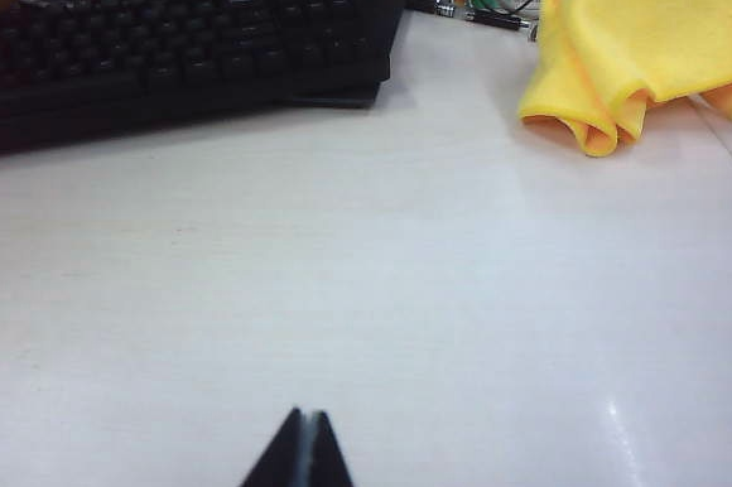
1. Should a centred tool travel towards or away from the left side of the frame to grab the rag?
Away from
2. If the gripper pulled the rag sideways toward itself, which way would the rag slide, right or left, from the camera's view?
Left
